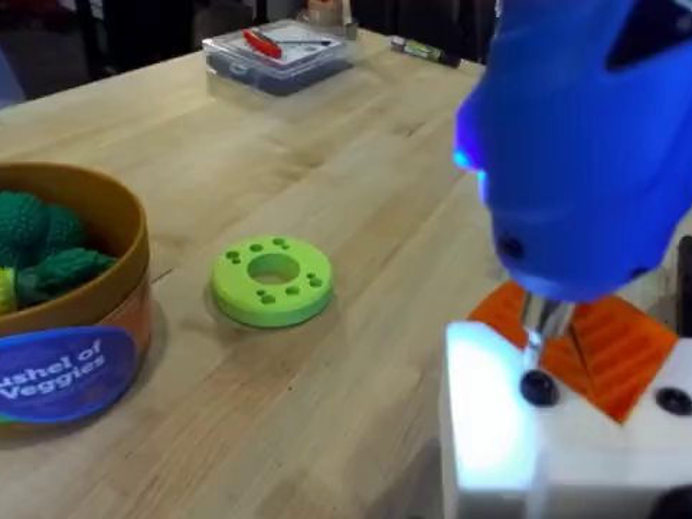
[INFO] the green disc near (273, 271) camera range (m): 0.411
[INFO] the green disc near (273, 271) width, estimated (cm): 8.4
